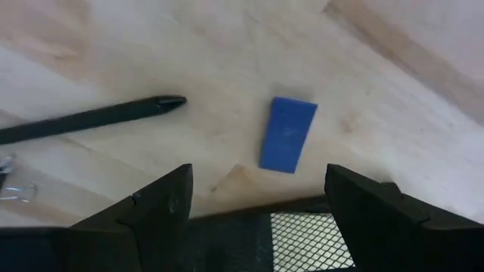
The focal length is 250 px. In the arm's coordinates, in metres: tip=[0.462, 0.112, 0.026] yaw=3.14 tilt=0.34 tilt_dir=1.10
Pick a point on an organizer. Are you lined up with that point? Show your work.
Organizer: at (298, 231)
Going straight down, the gripper lands at: (267, 145)
Error right in the picture ≈ 0.024 m
Error up in the picture ≈ -0.056 m
Picture right, in the arm's axes = (cos(yaw), sin(yaw)) = (cos(3.14), sin(3.14)) = (-1.000, 0.002)
Picture up, in the arm's axes = (-sin(yaw), cos(yaw)) = (-0.002, -1.000)
Move = error right * picture right + error up * picture up = 0.024 * (-1.000, 0.002) + (-0.056) * (-0.002, -1.000) = (-0.024, 0.056) m
Goal = tip + move = (0.462, 0.112) + (-0.024, 0.056) = (0.438, 0.168) m
Distance to move = sqrt((-0.024)^2 + 0.056^2) = 0.061 m
Lined up (within 0.02 m)? 0.061 >= 0.02, so no
